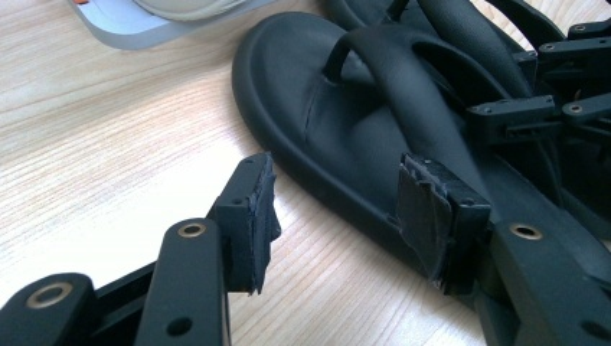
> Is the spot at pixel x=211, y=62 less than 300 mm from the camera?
yes
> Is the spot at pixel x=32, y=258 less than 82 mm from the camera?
no
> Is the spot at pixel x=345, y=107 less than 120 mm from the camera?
no
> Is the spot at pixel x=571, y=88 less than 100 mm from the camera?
no
